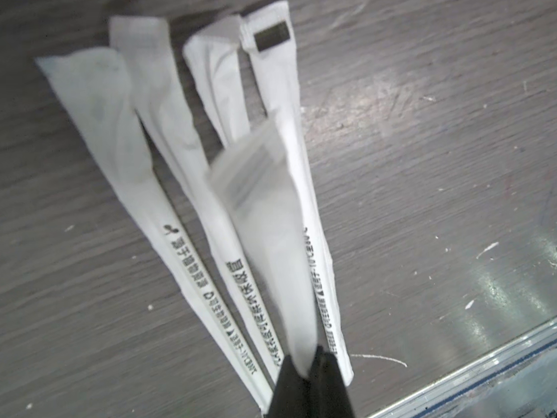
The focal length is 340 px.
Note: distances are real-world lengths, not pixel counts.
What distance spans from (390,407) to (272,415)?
0.955ft

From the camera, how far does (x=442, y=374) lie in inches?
12.24

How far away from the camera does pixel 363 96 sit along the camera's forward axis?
105 mm

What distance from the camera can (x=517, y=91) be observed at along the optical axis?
0.124 meters

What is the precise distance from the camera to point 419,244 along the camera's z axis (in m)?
0.167

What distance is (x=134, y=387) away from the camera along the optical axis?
0.166m

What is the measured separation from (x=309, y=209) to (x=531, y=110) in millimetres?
105

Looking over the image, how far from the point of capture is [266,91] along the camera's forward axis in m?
0.090

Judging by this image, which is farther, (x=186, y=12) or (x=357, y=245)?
(x=357, y=245)

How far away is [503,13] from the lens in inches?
3.97

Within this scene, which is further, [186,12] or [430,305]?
[430,305]

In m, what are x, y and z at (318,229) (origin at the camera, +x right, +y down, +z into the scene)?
(0.016, 0.007, 0.128)

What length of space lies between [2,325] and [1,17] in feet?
0.307

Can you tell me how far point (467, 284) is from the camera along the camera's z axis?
0.699ft

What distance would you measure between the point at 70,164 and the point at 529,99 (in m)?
0.165

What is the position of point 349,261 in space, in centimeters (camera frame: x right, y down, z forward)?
(3.4, 2.2, 15.7)

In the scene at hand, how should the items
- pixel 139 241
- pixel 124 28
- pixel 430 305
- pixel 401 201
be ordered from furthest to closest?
pixel 430 305 > pixel 401 201 > pixel 139 241 > pixel 124 28

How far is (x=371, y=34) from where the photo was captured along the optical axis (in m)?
0.092

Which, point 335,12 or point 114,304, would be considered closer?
point 335,12

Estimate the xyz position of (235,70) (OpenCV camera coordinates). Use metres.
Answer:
(-0.011, -0.034, 0.085)

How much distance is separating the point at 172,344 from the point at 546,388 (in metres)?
0.627

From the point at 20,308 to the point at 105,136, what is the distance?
68mm

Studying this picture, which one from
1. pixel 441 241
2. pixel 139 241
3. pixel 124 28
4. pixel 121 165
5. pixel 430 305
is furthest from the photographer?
pixel 430 305
